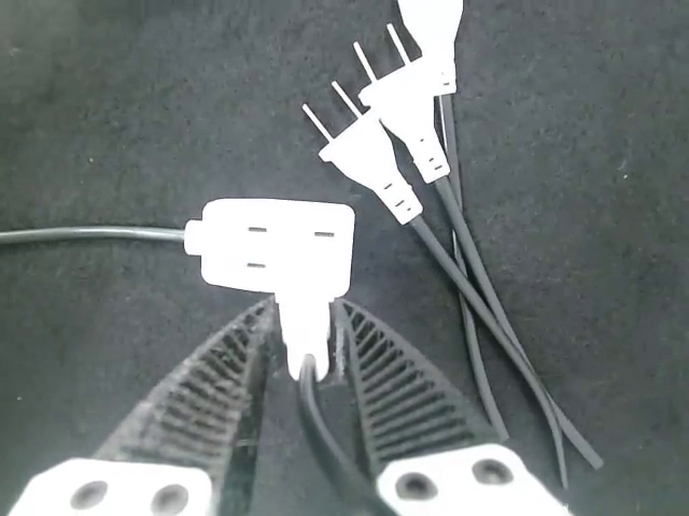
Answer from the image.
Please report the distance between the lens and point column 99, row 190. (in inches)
Around 6.7 in.
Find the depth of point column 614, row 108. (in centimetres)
Around 17.6 cm.
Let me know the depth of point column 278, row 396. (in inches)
Around 7.2 in.
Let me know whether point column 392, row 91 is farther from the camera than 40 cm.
No.
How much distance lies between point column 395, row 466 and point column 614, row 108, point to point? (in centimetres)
Around 15.8 cm.
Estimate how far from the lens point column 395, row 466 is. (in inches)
Around 3.0 in.
